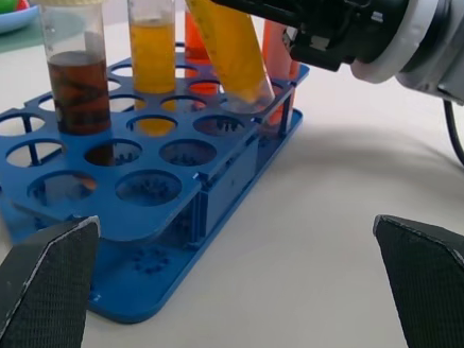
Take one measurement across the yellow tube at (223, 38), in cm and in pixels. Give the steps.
Physical size ≈ 2.8 cm
Edge pixels: (205, 46), (252, 26)
Apparent size = √((252 − 205)² + (46 − 26)²) = 51 px
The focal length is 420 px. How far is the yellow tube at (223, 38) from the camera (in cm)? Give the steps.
Distance from the camera = focal length × physical size ÷ apparent size = 420 × 2.8 ÷ 51 = 23.1 cm
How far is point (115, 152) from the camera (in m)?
0.22
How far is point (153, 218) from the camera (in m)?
0.16
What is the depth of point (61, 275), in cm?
7.8
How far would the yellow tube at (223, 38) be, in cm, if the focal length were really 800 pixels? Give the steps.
Distance from the camera = focal length × physical size ÷ apparent size = 800 × 2.8 ÷ 51 = 43.9 cm
